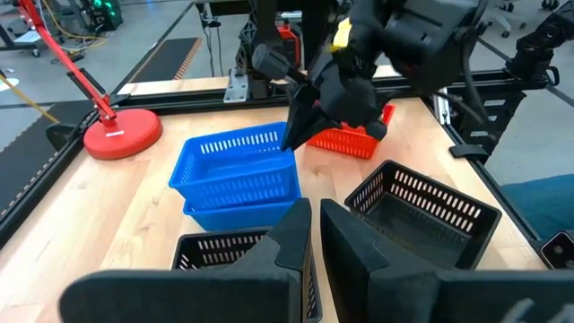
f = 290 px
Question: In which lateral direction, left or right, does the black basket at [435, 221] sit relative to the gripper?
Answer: right

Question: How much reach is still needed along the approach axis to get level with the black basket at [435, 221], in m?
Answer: 0.254 m ahead.

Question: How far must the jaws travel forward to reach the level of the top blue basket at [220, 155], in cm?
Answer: The top blue basket at [220, 155] is 32.8 cm ahead.

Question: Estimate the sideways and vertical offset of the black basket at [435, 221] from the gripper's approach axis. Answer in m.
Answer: In the tool frame, pointing the fingers straight at the black basket at [435, 221] calls for a shift of 0.191 m right and 0.155 m down.

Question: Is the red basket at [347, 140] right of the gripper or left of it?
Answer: Looks like right.

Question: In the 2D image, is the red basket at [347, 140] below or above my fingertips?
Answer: In the 2D image, the red basket at [347, 140] is above the fingertips.

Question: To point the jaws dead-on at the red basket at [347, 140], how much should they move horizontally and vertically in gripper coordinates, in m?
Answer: In the end effector's frame, pointing the fingers straight at the red basket at [347, 140] calls for a shift of 0.087 m right and 0.075 m down.

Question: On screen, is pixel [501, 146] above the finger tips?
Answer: Yes.

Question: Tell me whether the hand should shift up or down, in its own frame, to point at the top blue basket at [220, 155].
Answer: In the gripper frame, pointing straight at the top blue basket at [220, 155] requires the gripper to move down.

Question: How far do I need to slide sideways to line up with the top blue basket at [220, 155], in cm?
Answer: Something like 11.8 cm left.

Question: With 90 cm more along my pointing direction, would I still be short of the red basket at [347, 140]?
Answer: No

